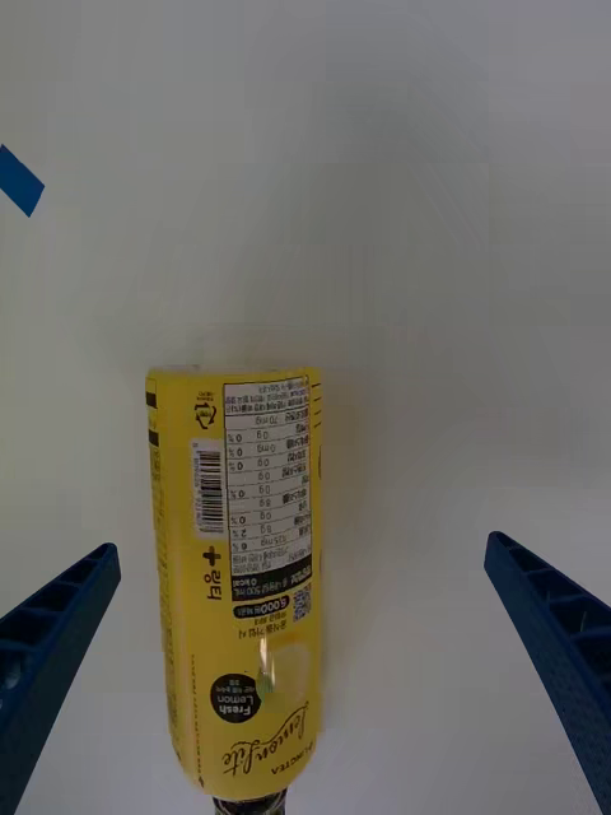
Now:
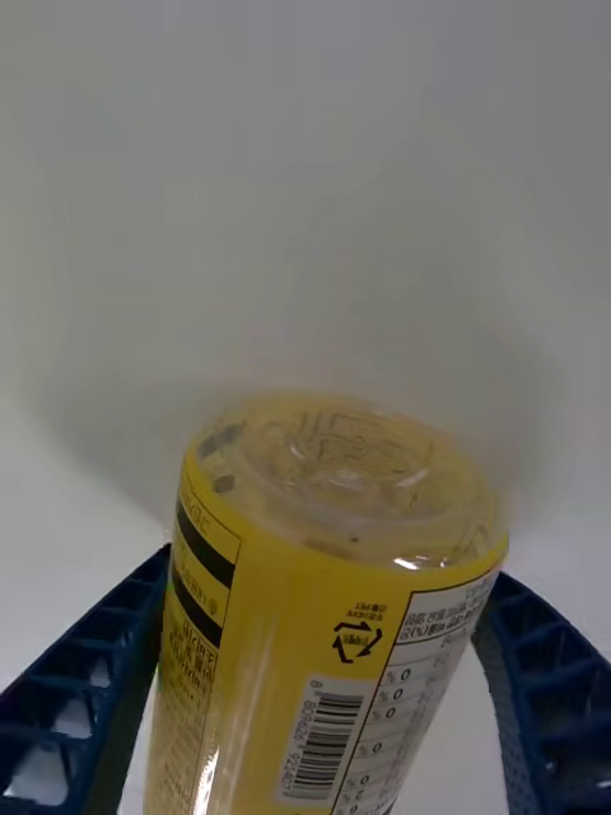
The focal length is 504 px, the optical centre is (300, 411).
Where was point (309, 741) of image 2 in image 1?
[202, 486]
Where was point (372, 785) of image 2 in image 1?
[250, 525]
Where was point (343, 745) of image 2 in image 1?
[219, 488]
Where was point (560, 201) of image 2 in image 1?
[332, 220]
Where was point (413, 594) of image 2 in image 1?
[224, 384]
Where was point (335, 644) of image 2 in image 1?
[196, 418]
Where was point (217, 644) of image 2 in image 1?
[157, 444]
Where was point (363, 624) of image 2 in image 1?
[205, 404]
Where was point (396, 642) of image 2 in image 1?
[225, 414]
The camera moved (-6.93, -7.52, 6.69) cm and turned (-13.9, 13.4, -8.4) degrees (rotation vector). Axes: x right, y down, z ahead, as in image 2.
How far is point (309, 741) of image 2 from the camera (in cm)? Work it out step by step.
In image 1: (202, 486)
Lens distortion: too large to triangulate
Depth: about 8.2 cm
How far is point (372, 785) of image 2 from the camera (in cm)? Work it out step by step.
In image 1: (250, 525)
Lens distortion: too large to triangulate
Depth: about 9.0 cm
